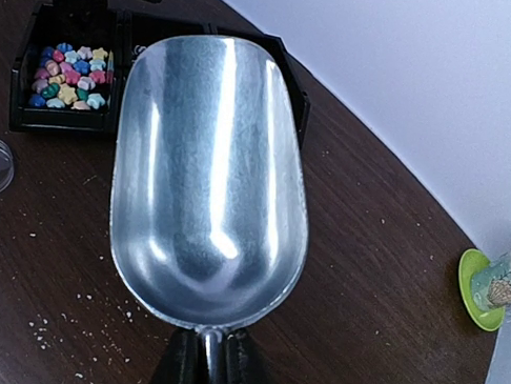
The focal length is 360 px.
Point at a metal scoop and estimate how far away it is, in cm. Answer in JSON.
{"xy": [208, 225], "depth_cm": 11.1}
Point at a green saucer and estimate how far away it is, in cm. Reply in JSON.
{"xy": [472, 260], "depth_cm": 47.8}
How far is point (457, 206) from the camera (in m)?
0.55
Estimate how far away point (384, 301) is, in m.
0.40
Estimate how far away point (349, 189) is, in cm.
49.5
